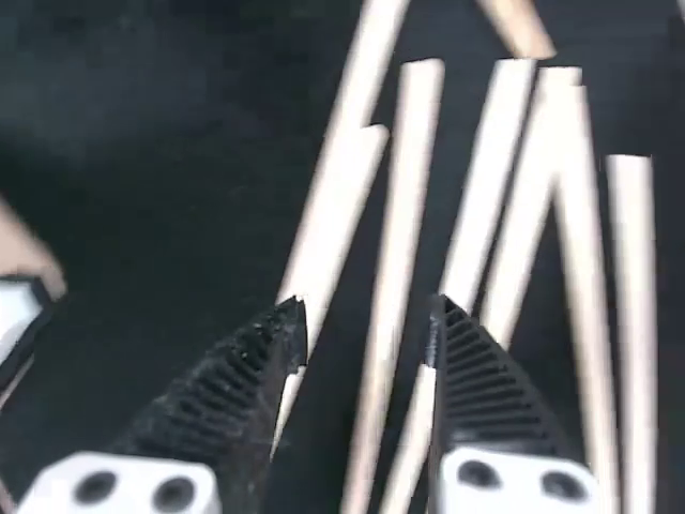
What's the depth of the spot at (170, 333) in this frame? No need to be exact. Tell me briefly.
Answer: About 0.15m.
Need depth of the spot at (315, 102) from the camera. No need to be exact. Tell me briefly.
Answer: Depth: 0.14m.
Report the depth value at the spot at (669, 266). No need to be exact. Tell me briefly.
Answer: It's about 0.15m away.
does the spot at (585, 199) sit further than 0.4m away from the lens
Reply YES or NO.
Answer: NO
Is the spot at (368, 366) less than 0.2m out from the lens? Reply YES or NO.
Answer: YES
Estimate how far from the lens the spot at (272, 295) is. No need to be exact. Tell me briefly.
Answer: Depth: 0.15m.
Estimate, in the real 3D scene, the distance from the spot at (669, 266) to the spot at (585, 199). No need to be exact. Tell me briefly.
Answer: It's about 0.03m.
